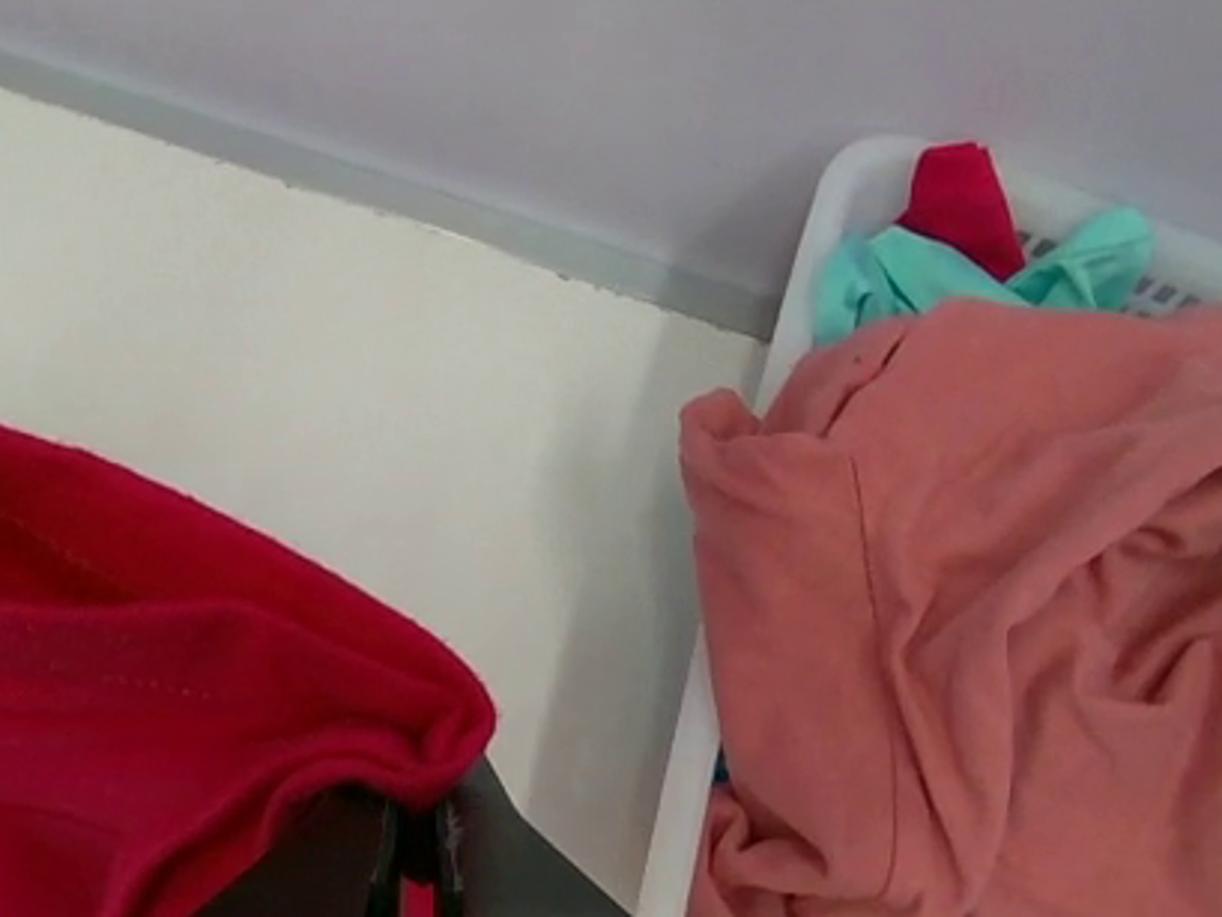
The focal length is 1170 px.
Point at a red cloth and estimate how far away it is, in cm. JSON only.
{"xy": [960, 204], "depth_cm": 43.7}
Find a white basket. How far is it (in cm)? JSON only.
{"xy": [867, 180], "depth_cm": 43.8}
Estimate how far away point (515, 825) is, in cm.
10.8
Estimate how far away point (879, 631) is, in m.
0.32
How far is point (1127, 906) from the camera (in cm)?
32.8
